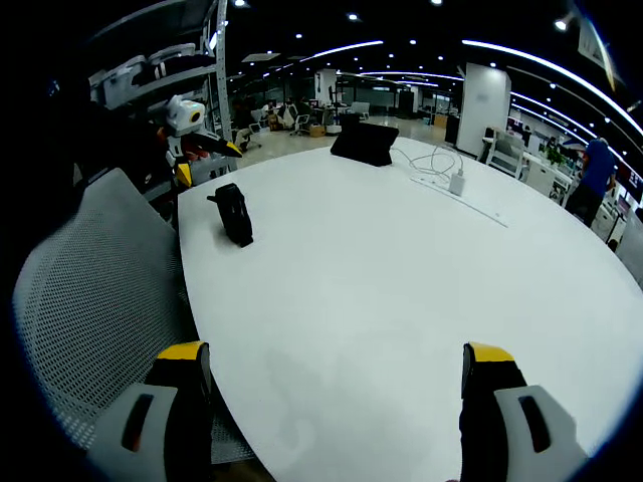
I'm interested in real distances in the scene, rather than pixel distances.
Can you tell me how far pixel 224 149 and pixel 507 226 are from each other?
2.160 ft

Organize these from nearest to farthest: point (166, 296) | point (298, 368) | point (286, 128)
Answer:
point (298, 368) < point (166, 296) < point (286, 128)

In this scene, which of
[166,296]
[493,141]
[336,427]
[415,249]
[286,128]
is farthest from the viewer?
[286,128]

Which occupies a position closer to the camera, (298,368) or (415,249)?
(298,368)

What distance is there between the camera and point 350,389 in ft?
0.552

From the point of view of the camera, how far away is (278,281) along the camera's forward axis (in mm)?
276

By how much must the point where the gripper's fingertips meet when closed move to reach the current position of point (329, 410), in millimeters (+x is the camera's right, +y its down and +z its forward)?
(-4, 85, 27)

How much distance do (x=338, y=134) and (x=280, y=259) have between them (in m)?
4.953

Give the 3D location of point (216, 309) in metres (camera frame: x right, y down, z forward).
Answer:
(-0.144, 0.080, 0.237)

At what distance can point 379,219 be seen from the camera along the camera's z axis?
387 mm

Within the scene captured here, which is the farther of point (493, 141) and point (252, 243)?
point (493, 141)

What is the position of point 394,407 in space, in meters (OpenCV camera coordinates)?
(0.060, 0.147, 0.150)

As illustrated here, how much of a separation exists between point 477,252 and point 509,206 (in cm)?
33.5

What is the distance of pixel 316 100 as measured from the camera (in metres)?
4.633

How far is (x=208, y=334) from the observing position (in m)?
0.208

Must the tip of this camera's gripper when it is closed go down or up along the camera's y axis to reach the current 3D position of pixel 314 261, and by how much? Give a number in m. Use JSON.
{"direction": "up", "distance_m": 0.041}

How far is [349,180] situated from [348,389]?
479 millimetres

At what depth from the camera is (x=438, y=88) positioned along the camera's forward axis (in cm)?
430.9

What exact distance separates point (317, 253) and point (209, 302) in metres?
0.172

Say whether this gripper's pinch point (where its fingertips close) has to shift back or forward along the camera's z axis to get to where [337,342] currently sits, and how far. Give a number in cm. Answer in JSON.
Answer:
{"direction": "forward", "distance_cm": 8.3}

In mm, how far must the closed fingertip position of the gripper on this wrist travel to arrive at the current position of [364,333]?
101

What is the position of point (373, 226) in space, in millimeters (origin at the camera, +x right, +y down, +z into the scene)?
(77, -37, 370)

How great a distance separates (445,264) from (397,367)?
180 mm

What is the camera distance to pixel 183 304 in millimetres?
262

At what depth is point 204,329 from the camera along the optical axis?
21.3cm

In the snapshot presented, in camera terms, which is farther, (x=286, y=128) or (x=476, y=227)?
(x=286, y=128)

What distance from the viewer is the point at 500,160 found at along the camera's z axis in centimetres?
202.4
